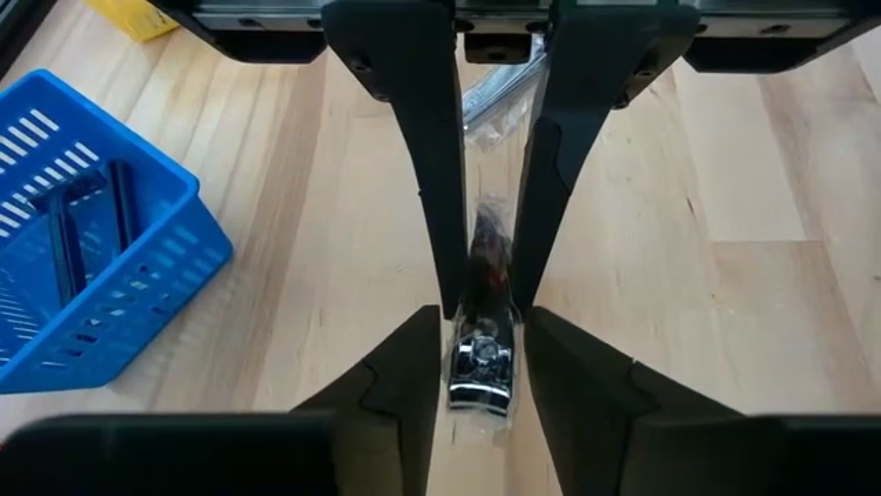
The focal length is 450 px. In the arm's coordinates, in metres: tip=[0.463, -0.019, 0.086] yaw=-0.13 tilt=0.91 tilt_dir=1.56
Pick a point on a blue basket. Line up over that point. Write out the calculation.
Blue basket: at (72, 343)
Spot straight below the gripper: (485, 330)
Error right in the picture ~ -0.166 m
Error up in the picture ~ 0.019 m (as if seen from straight overhead; perspective puts the point's pixel below the landing spot)
Picture right, in the arm's axes = (cos(yaw), sin(yaw)) = (cos(-0.13), sin(-0.13)) = (0.992, -0.130)
Picture up, in the arm's axes = (-sin(yaw), cos(yaw)) = (0.130, 0.992)
Move = error right * picture right + error up * picture up = -0.166 * (0.992, -0.130) + 0.019 * (0.130, 0.992) = (-0.162, 0.040) m
Goal = tip + move = (0.463, -0.019) + (-0.162, 0.040) = (0.301, 0.021) m
Distance to move = sqrt((-0.162)**2 + 0.040**2) = 0.167 m
Lined up before the move (within 0.02 m)? 0.167 >= 0.02, so no
